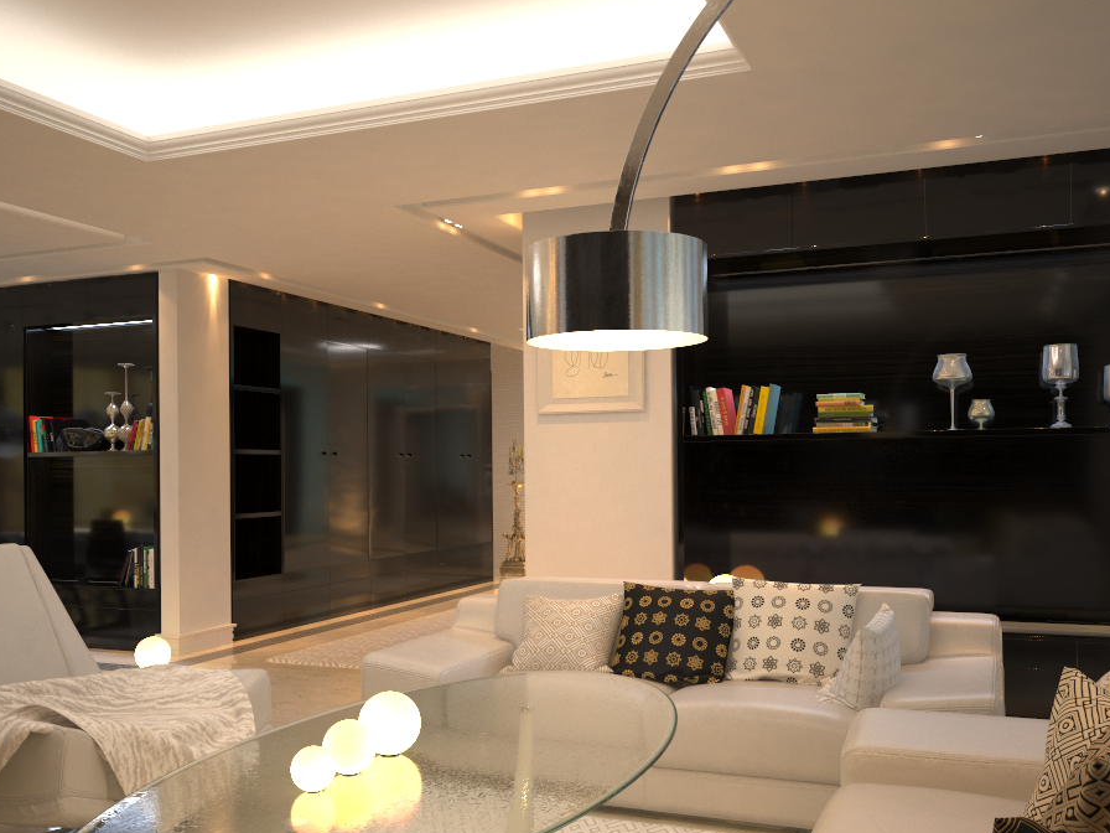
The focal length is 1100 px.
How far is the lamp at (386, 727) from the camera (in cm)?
254.1
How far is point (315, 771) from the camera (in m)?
2.209
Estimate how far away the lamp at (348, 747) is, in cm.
238.2
